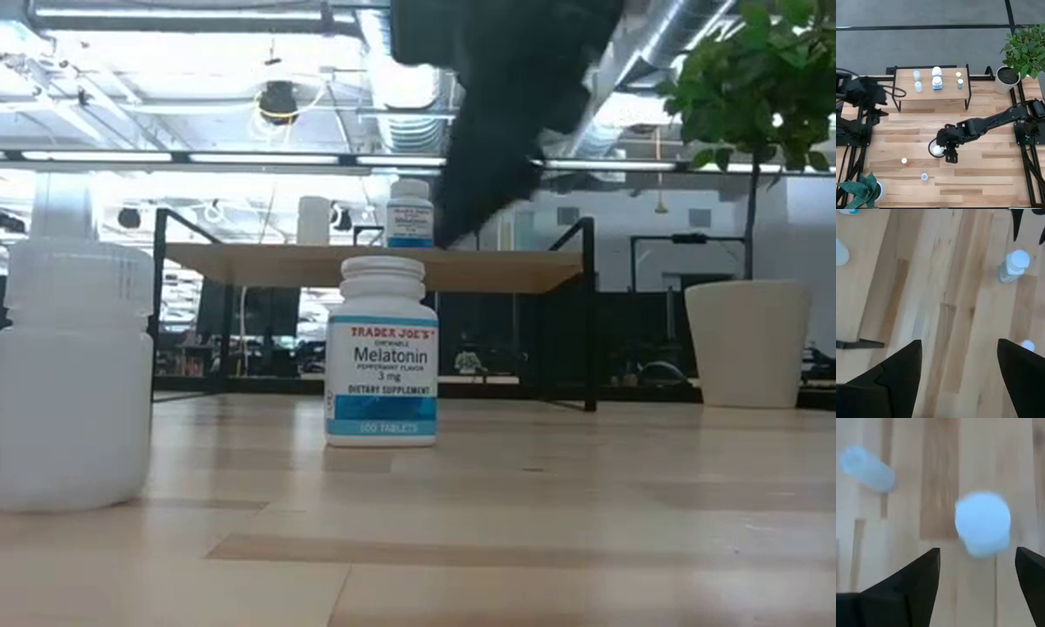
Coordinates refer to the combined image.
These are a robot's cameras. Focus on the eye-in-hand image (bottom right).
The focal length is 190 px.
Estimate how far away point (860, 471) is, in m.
0.185
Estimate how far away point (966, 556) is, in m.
0.214
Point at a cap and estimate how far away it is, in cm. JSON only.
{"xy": [982, 527], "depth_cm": 13.3}
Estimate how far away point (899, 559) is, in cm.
22.5
